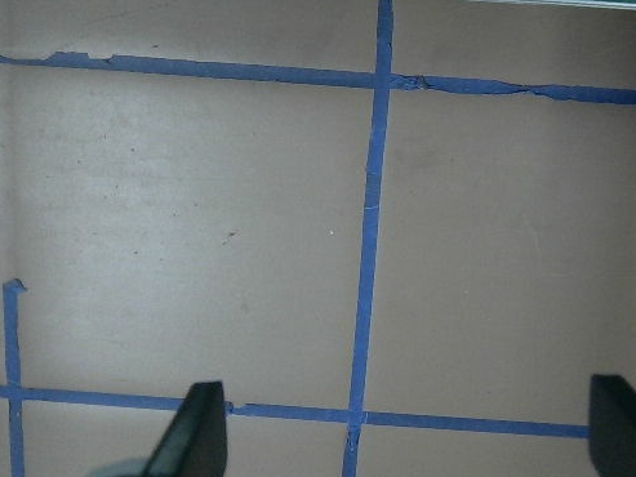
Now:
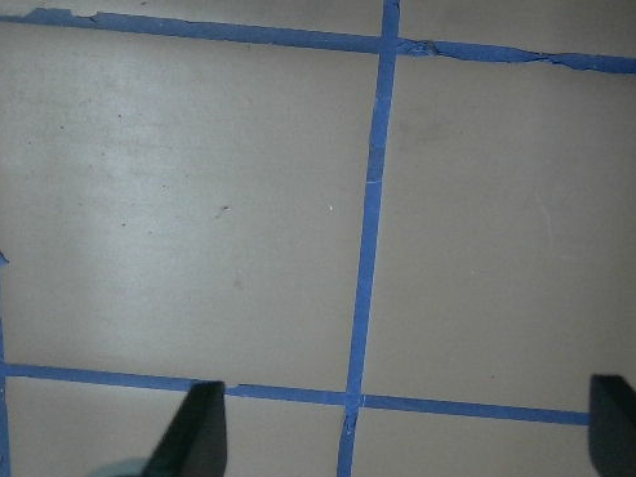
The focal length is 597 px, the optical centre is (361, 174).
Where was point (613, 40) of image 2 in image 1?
[590, 72]
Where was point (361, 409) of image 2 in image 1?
[364, 426]
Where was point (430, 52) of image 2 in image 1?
[421, 86]
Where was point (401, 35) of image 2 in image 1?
[394, 71]
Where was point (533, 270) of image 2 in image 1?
[523, 288]
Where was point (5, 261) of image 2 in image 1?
[24, 288]
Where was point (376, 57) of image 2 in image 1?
[370, 91]
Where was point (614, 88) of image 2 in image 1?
[593, 116]
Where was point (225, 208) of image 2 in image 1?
[231, 234]
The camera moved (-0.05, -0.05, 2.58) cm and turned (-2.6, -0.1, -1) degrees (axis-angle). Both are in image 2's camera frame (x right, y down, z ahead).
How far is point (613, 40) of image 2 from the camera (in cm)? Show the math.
Match in image 1: (590, 72)
Lens distortion: small
With the camera's turn undone = (590, 72) rotated by (2.6, 0.1, 1) degrees = (595, 48)
Disparity in x = 595 - 613 = -18 px
Pixels from centre = 595 - 361 = 234 px
Depth = (focal length * move right - pixels from centre * move ahead) / disparity = (597 * (-0.05) - 234 * 2.58) / (-18) = (-29.85 - 603.72) / (-18) = -633.57 / (-18) = 35.2 cm
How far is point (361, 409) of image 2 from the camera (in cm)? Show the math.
Match in image 1: (364, 426)
Lens distortion: small
With the camera's turn undone = (364, 426) rotated by (2.6, 0.1, 1) degrees = (361, 395)
Disparity in y = 395 - 409 = -14 px
Pixels from centre = 395 - 174 = 221 px
Depth = (focal length * move down - pixels from centre * move ahead) / disparity = (597 * (-0.05) - 221 * 2.58) / (-14) = (-29.85 - 570.18) / (-14) = -600.03 / (-14) = 42.9 cm
